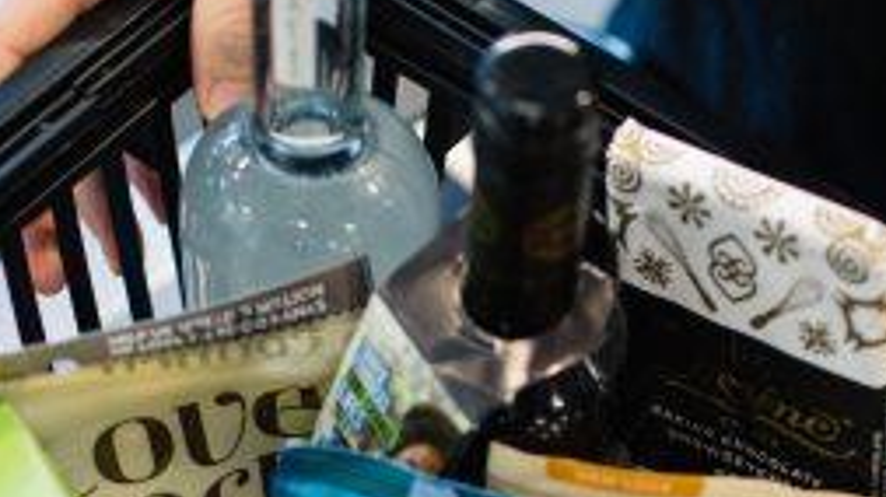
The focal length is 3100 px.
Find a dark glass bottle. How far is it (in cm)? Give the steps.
Location: (499, 288)
Edges: (453, 467), (572, 43)
Size in the image = sqrt((572 - 453)^2 + (467 - 43)^2) = 440 px
Real size: about 12.9 cm
Distance = focal length * real size / size in the image = 3100 * 12.9 / 440 = 90.9 cm
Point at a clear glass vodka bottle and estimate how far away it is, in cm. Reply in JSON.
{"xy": [306, 68], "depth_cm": 86.9}
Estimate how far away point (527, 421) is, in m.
0.943
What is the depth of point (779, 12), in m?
1.148
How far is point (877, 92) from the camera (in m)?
1.146
